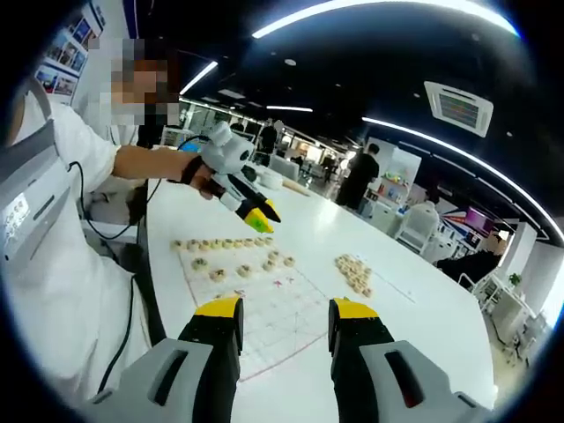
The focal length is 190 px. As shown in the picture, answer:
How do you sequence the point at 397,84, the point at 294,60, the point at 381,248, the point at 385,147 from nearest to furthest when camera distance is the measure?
the point at 381,248 → the point at 397,84 → the point at 294,60 → the point at 385,147

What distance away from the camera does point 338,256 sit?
1.866 feet

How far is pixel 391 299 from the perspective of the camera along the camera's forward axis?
0.415 meters

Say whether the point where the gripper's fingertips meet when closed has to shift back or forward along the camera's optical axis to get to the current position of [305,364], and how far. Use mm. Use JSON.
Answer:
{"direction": "forward", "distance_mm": 73}

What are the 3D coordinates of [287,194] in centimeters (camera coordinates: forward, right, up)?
(110.5, 1.4, 11.4)

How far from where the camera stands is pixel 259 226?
0.992 ft

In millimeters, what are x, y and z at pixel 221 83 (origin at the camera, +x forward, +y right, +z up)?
(4002, -1761, 3598)

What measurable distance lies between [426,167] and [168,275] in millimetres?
5981

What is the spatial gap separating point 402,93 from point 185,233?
3.354 metres

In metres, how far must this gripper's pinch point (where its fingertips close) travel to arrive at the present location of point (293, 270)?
0.304

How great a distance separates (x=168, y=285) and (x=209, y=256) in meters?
0.122

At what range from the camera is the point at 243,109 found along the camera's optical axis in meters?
5.031

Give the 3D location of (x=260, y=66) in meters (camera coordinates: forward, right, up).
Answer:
(2.908, -0.511, 3.003)

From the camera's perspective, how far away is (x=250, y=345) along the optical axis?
0.689ft

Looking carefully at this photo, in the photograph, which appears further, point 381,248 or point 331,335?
point 381,248

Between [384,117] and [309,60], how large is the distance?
209.2 centimetres

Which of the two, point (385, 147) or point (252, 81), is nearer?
point (252, 81)

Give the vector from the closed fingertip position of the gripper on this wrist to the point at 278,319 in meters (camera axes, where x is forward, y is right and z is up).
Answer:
(0.145, -0.022, -0.120)

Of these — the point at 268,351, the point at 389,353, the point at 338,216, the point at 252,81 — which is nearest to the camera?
the point at 389,353

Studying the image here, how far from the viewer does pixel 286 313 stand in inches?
11.47

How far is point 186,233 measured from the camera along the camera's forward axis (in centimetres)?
39.7

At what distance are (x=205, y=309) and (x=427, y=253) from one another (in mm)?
3144

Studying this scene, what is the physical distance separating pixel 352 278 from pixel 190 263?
0.389 metres

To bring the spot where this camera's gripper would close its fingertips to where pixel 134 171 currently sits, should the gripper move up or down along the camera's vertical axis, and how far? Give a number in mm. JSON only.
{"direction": "up", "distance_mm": 143}

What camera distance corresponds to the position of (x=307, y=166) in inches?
195.40

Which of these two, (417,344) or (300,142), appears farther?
(300,142)

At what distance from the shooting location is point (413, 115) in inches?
99.23
